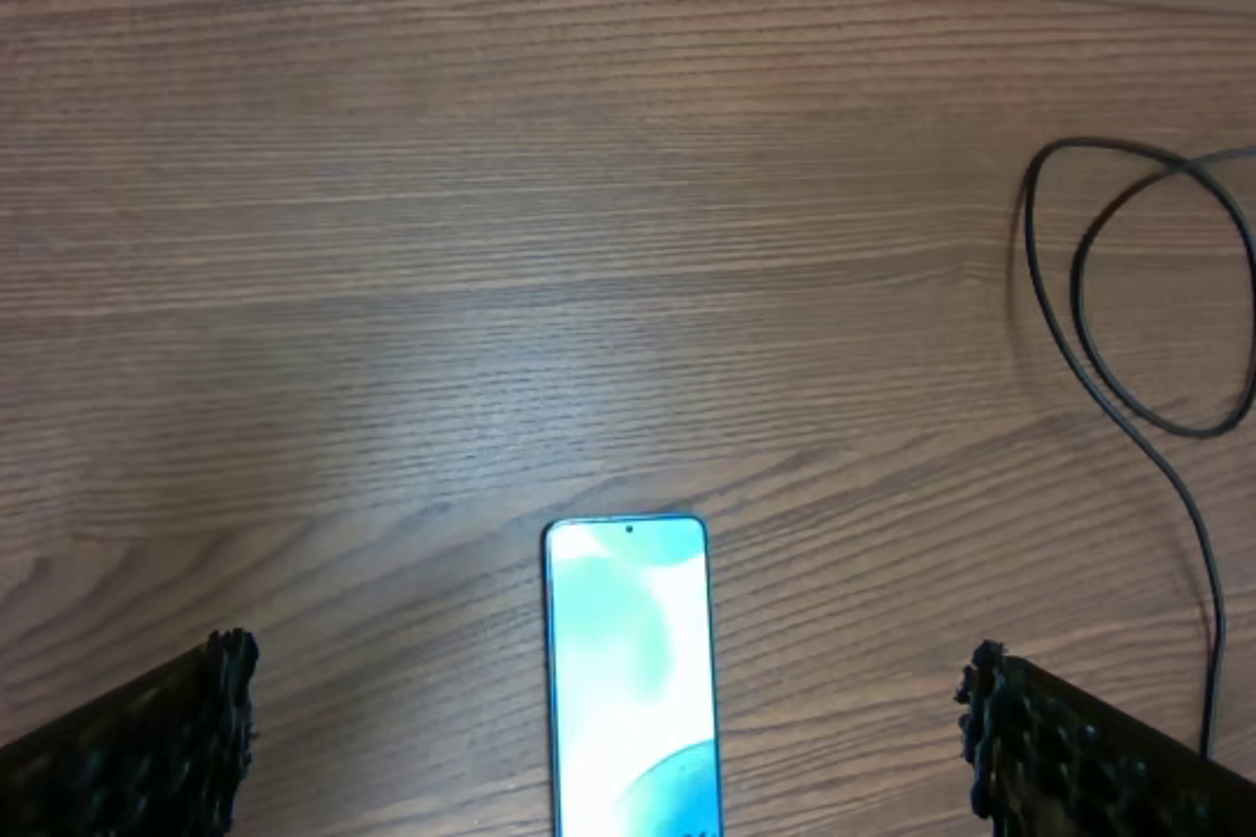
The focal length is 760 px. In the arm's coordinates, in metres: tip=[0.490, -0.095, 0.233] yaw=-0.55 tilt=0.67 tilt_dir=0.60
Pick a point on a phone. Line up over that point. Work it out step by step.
Phone: pixel (638, 766)
Where the gripper would land: (439, 575)
Gap right in the image ≈ 0.087 m
Gap up in the image ≈ -0.082 m
Image right, in the arm's axes = (cos(yaw), sin(yaw)) = (cos(-0.55), sin(-0.55)) = (0.853, -0.523)
Image up, in the arm's axes = (-sin(yaw), cos(yaw)) = (0.523, 0.853)
Move = gap right · image right + gap up · image up = 0.087 · (0.853, -0.523) + (-0.082) · (0.523, 0.853) = (0.031, -0.115) m
Target = tip + move = (0.490, -0.095) + (0.031, -0.115) = (0.521, -0.210) m
Length of the move = √(0.031² + (-0.115)²) = 0.119 m
Lined up already (within 0.02 m)? 0.119 ≥ 0.02, so no
